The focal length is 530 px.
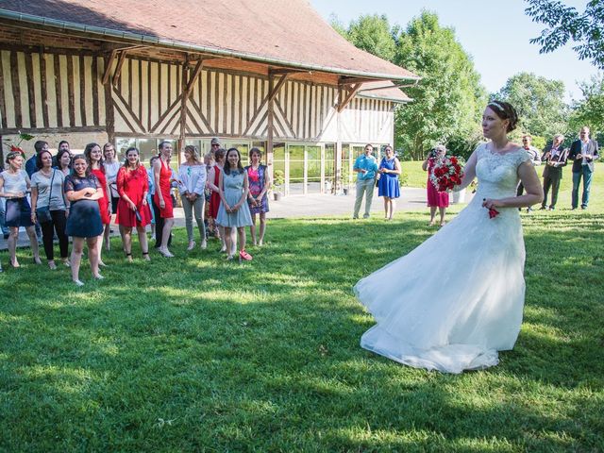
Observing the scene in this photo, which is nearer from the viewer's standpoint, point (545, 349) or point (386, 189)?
point (545, 349)

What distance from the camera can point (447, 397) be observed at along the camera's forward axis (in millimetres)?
3770

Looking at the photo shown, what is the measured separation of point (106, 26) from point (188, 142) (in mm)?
5212

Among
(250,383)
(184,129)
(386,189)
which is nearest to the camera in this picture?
(250,383)

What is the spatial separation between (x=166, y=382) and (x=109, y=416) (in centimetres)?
55

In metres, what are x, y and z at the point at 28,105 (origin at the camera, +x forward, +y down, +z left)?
(13.00, -2.96, 6.66)

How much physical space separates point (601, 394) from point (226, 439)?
2.67 meters

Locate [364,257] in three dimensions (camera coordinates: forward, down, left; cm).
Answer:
(864, 50, -102)

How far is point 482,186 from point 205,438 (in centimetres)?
305

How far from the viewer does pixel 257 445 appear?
321cm

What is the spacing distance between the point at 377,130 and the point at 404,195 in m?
4.36

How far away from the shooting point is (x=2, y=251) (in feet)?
30.5

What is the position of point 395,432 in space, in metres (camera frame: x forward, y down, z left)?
(3.34, 1.29, -0.59)

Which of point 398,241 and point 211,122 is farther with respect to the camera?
point 211,122

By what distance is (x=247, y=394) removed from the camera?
3807 mm

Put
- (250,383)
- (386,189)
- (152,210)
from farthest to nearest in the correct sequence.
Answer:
(386,189), (152,210), (250,383)

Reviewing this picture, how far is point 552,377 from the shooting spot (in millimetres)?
4105

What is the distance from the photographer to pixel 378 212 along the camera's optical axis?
15164 mm

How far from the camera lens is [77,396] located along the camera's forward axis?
380 centimetres

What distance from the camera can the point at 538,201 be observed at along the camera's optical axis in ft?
14.0

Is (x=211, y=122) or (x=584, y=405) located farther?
(x=211, y=122)

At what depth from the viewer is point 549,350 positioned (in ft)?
15.3

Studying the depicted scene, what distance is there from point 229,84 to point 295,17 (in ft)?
21.2
